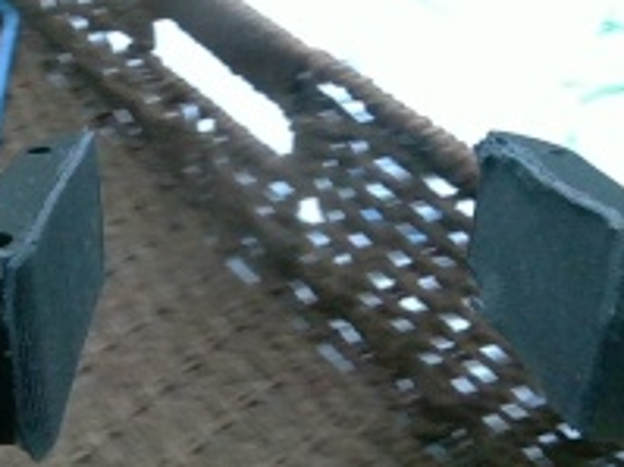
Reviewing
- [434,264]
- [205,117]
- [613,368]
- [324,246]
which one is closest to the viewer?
[613,368]

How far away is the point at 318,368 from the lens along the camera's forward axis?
0.258 metres

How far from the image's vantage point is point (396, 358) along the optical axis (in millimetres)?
240

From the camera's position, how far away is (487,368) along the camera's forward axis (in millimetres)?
207

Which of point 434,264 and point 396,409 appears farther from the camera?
point 396,409

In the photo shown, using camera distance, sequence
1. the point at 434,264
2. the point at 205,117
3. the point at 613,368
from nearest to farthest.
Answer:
the point at 613,368
the point at 434,264
the point at 205,117

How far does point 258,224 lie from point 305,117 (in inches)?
2.19

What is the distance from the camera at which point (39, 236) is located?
0.078 metres

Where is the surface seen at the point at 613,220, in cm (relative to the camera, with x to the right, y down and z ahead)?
(3.6, -0.2, 8.7)

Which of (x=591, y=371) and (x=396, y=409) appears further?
(x=396, y=409)

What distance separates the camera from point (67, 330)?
0.091 m

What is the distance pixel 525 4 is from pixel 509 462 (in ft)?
0.990

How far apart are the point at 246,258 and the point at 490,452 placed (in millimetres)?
118

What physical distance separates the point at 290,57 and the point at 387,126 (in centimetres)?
3.8

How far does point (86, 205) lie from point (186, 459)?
0.153 meters

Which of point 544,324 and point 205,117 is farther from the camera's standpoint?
point 205,117

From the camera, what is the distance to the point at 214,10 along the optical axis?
0.222 m

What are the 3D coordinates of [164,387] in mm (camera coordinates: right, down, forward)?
(-54, 56, 244)

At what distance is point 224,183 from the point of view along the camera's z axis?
0.862 ft

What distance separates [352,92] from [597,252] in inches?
4.65

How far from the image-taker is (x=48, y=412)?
3.28 inches

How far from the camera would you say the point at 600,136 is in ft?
1.189

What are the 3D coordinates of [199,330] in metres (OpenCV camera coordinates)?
(-0.044, 0.038, 0.260)
